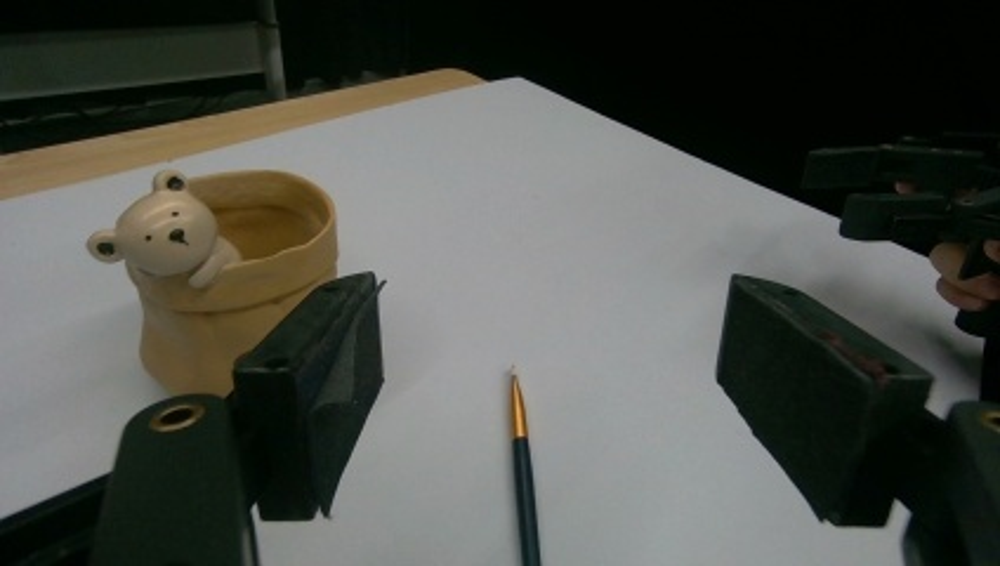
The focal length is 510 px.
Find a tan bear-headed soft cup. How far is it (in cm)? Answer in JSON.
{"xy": [206, 324], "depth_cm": 18.7}
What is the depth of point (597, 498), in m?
0.218
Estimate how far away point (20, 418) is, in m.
0.205
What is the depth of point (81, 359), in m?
0.230
